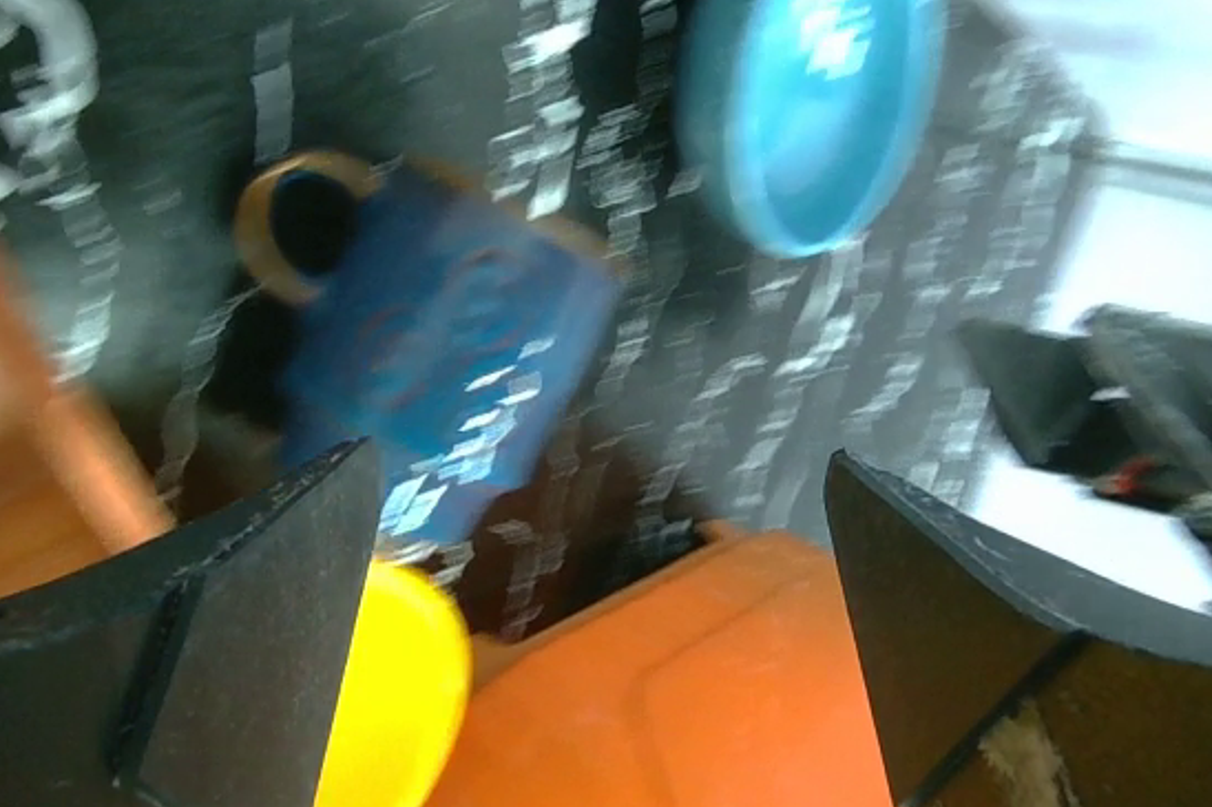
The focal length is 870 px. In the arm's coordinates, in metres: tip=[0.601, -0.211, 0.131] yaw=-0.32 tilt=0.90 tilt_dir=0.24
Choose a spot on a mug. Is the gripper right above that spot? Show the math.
Mug: pixel (454, 326)
Going straight down, the gripper lands at: (421, 370)
Offset right in the image ≈ 0.009 m
Offset up in the image ≈ 0.008 m
Image right, in the arm's axes = (cos(yaw), sin(yaw)) = (cos(-0.32), sin(-0.32)) = (0.949, -0.315)
Image up, in the arm's axes = (-sin(yaw), cos(yaw)) = (0.315, 0.949)
Move = offset right · image right + offset up · image up = 0.009 · (0.949, -0.315) + 0.008 · (0.315, 0.949) = (0.011, 0.005) m
Goal = tip + move = (0.601, -0.211) + (0.011, 0.005) = (0.612, -0.206) m
Length of the move = √(0.011² + 0.005²) = 0.012 m
Lined up (within 0.02 m)? 0.012 < 0.02, so yes
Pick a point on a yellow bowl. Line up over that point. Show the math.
Yellow bowl: pixel (401, 701)
Going straight down, the gripper lands at: (421, 370)
Offset right in the image ≈ -0.007 m
Offset up in the image ≈ -0.099 m
Image right, in the arm's axes = (cos(yaw), sin(yaw)) = (cos(-0.32), sin(-0.32)) = (0.949, -0.315)
Image up, in the arm's axes = (-sin(yaw), cos(yaw)) = (0.315, 0.949)
Move = offset right · image right + offset up · image up = -0.007 · (0.949, -0.315) + (-0.099) · (0.315, 0.949) = (-0.038, -0.092) m
Goal = tip + move = (0.601, -0.211) + (-0.038, -0.092) = (0.563, -0.303) m
Length of the move = √((-0.038)² + (-0.092)²) = 0.100 m
Lined up before moving (within 0.02 m)? 0.100 ≥ 0.02, so no
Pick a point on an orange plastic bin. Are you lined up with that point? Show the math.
Orange plastic bin: pixel (675, 732)
Going straight down, the gripper lands at: (421, 370)
Offset right in the image ≈ 0.060 m
Offset up in the image ≈ -0.133 m
Image right, in the arm's axes = (cos(yaw), sin(yaw)) = (cos(-0.32), sin(-0.32)) = (0.949, -0.315)
Image up, in the arm's axes = (-sin(yaw), cos(yaw)) = (0.315, 0.949)
Move = offset right · image right + offset up · image up = 0.060 · (0.949, -0.315) + (-0.133) · (0.315, 0.949) = (0.015, -0.145) m
Goal = tip + move = (0.601, -0.211) + (0.015, -0.145) = (0.616, -0.356) m
Length of the move = √(0.015² + (-0.145)²) = 0.146 m
Lined up (within 0.02 m)? 0.146 ≥ 0.02, so no
